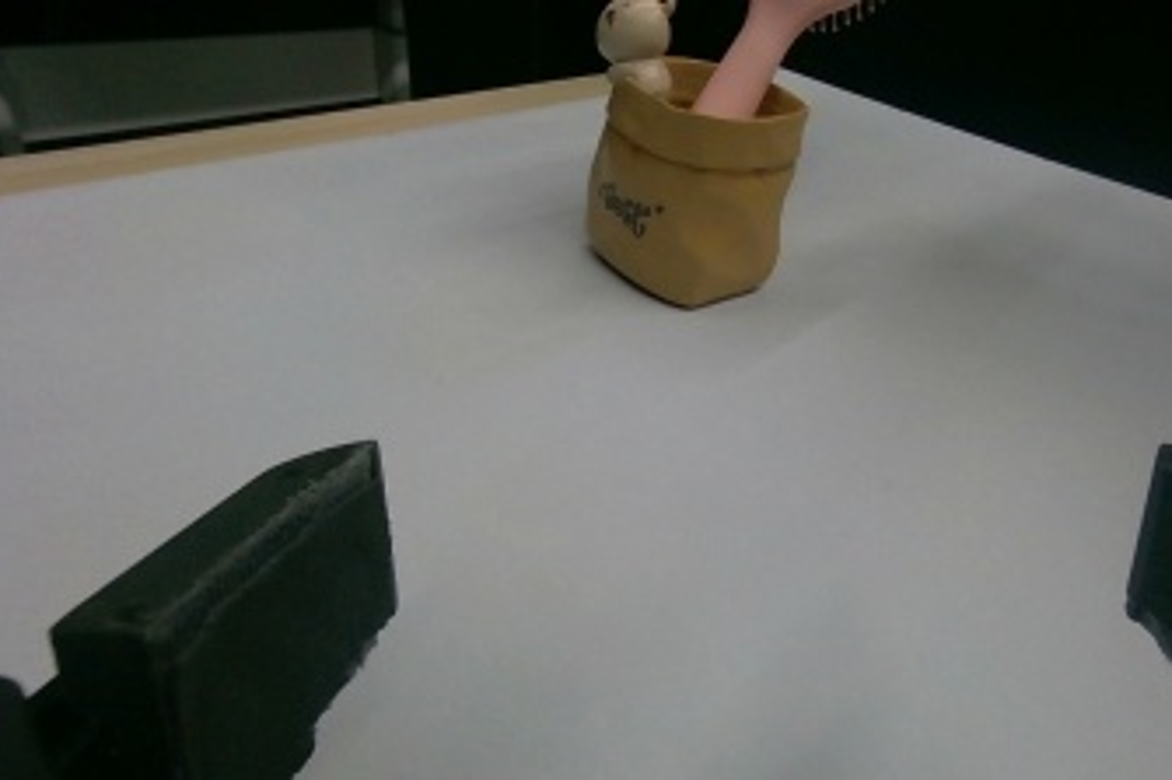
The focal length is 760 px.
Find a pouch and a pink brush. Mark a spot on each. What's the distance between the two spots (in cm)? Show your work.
Pouch: pixel (690, 173), depth ≈ 27.4 cm
Pink brush: pixel (725, 99), depth ≈ 28.2 cm
Difference across the image ≈ 3.3 cm
Depth difference = 28.2 − 27.4 = 0.8 cm
Total distance = √(difference across the image² + depth difference²) = √(3.3² + 0.8²) = 3.4 cm
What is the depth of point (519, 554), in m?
0.197
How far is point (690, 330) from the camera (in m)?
0.298
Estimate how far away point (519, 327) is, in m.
0.280
